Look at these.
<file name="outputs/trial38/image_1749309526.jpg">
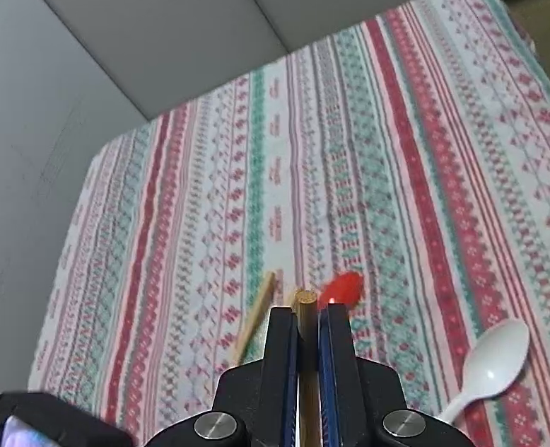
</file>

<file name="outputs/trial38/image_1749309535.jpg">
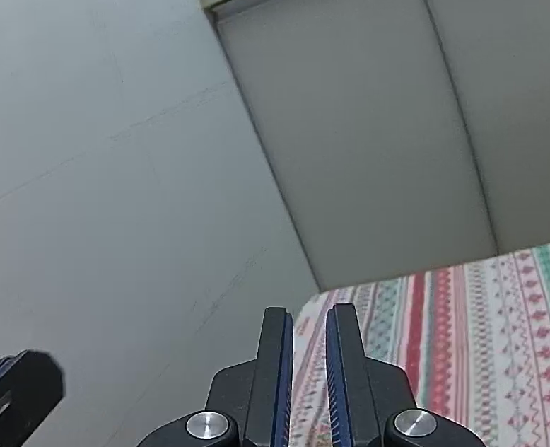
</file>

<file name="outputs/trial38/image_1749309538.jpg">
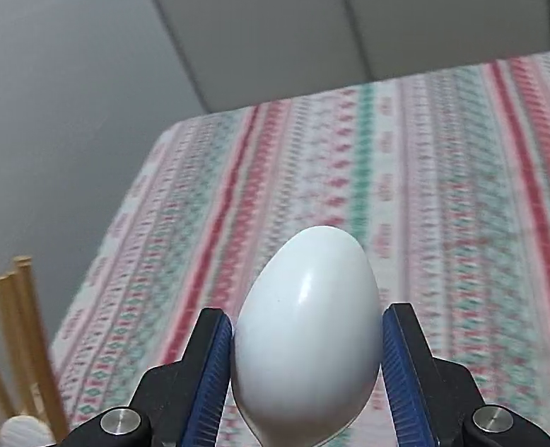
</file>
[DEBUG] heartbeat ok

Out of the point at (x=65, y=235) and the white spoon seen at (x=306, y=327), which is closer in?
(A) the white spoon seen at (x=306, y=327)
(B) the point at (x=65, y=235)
A

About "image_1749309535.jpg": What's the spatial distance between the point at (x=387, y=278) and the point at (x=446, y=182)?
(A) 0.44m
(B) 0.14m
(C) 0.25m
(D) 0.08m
C

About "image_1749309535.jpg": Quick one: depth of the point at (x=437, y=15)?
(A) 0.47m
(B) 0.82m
B

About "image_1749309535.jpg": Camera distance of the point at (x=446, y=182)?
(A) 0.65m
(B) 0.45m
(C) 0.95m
C

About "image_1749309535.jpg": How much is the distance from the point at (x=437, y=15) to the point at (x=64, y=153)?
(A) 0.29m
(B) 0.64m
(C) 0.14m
B

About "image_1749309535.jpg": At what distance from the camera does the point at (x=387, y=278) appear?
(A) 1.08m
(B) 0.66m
A

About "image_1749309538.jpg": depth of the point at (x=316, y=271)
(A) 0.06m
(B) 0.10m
B

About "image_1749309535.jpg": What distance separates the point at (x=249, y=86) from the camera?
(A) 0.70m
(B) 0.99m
B

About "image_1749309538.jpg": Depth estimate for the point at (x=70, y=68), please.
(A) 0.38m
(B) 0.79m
B

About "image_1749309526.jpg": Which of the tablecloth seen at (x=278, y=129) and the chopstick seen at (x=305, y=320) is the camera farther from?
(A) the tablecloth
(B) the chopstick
A

